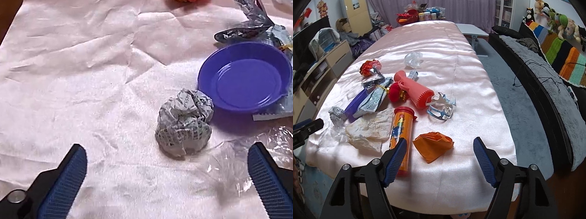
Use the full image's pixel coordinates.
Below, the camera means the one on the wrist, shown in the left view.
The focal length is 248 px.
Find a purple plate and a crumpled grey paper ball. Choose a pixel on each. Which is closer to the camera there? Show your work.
Purple plate: pixel (245, 77), depth ≈ 19.9 cm
Crumpled grey paper ball: pixel (184, 122), depth ≈ 15.5 cm
Compare the depths: 15.5 < 19.9
Closer to the camera: crumpled grey paper ball
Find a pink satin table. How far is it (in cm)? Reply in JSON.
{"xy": [104, 49], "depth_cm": 22.6}
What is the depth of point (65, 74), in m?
0.206
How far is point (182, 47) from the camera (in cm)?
23.5
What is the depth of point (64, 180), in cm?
8.5
